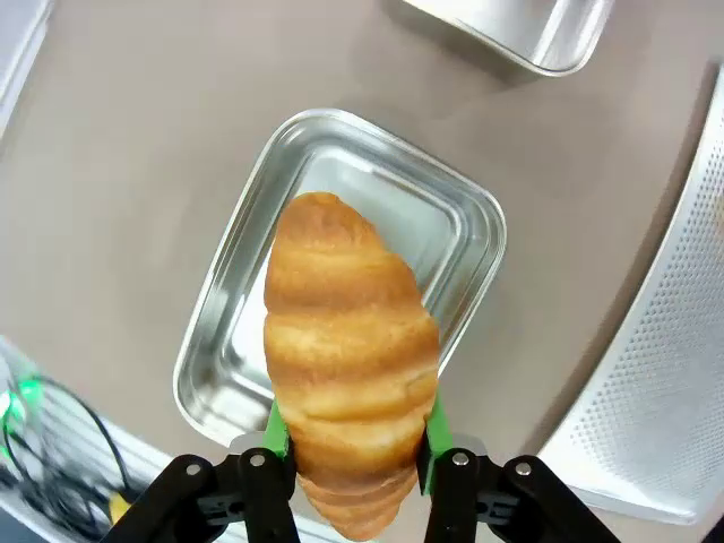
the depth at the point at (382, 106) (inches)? Roughly 9.1 in
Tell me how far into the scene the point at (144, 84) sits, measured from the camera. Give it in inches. Roughly 8.8 in
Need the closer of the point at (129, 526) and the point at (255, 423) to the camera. The point at (129, 526)
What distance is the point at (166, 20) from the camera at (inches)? Roughly 8.4 in
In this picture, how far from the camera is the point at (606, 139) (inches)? Roughly 9.1 in
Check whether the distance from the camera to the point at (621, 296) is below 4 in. No
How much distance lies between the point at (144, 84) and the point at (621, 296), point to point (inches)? Roughly 14.3 in
